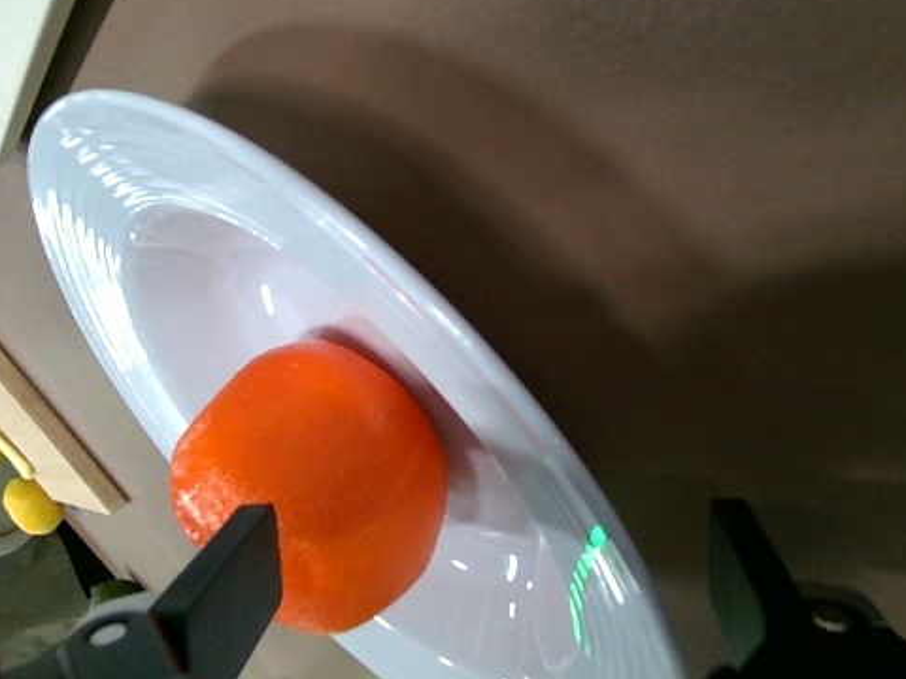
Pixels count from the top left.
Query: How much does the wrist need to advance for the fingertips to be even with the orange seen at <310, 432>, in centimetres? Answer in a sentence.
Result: The axial distance from the jaws to the orange seen at <310, 432> is 1.5 centimetres.
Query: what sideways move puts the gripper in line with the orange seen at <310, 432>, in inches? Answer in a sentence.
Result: To be in line with the orange seen at <310, 432>, the fingertips should slide 1.8 inches to the left.
